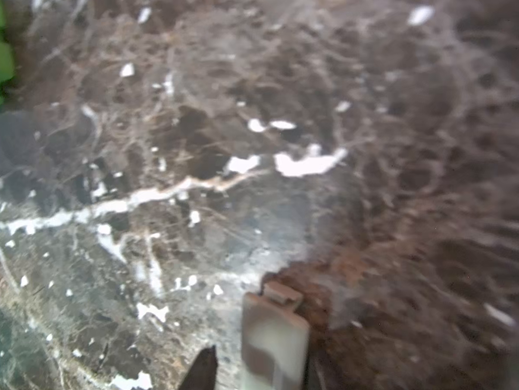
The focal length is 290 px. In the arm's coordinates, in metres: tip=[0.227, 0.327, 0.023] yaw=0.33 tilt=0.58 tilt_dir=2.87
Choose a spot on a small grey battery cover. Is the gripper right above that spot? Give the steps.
Small grey battery cover: at (276, 331)
Spot straight below the gripper: (262, 356)
Gap right in the image ≈ 0.005 m
Gap up in the image ≈ 0.011 m
Image right, in the arm's axes = (cos(yaw), sin(yaw)) = (cos(0.33), sin(0.33)) = (0.946, 0.324)
Image up, in the arm's axes = (-sin(yaw), cos(yaw)) = (-0.324, 0.946)
Move = gap right · image right + gap up · image up = 0.005 · (0.946, 0.324) + 0.011 · (-0.324, 0.946) = (0.001, 0.012) m
New position = tip + move = (0.227, 0.327) + (0.001, 0.012) = (0.228, 0.339) m
Distance to move = √(0.001² + 0.012²) = 0.012 m
Lined up (within 0.02 m)? 0.012 < 0.02, so yes
